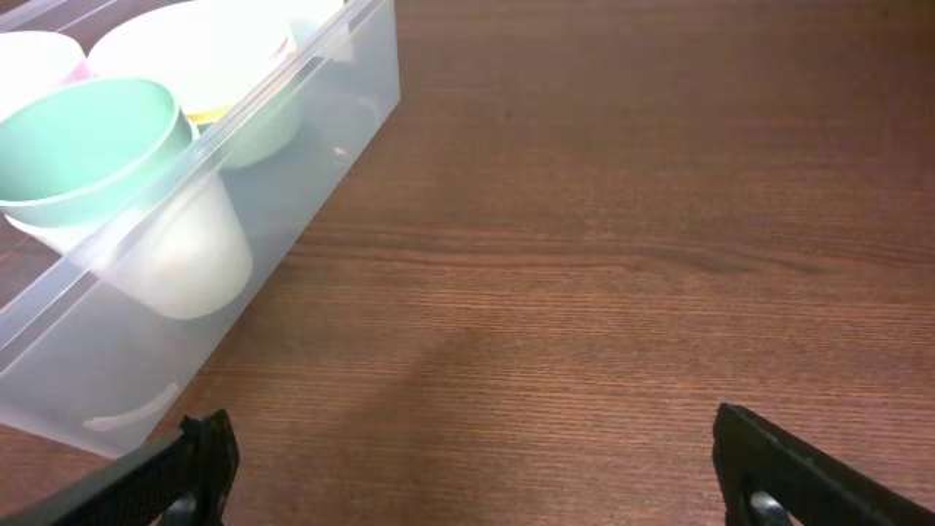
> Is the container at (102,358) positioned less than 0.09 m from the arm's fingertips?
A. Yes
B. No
B.
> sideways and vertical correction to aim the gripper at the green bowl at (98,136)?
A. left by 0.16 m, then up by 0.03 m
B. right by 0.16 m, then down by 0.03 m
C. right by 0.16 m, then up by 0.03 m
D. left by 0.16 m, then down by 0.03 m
A.
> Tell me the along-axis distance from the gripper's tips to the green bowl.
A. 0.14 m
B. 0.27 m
A.
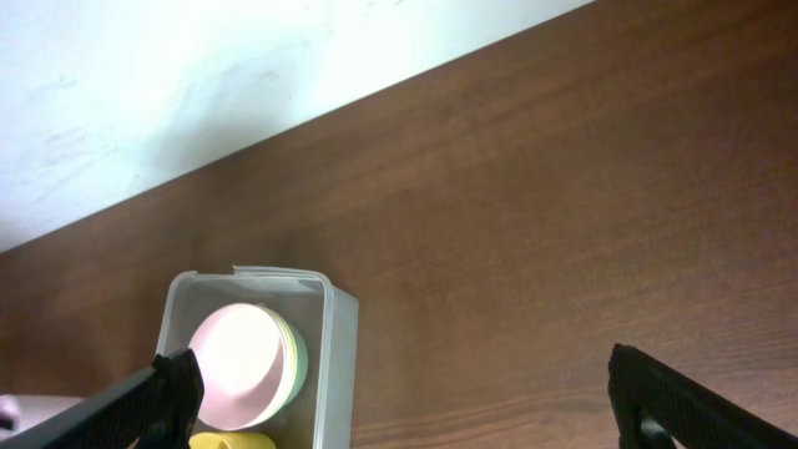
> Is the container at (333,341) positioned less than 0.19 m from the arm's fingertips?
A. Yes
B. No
B.
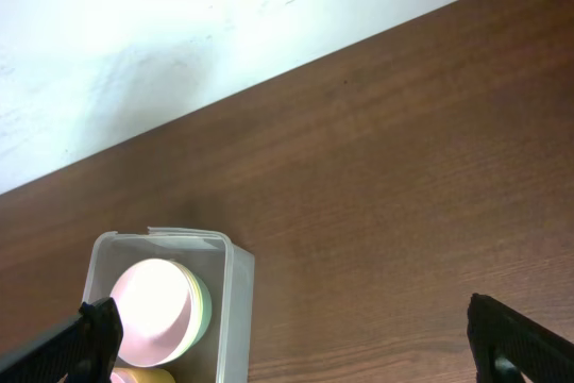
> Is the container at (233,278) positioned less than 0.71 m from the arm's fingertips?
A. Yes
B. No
A.
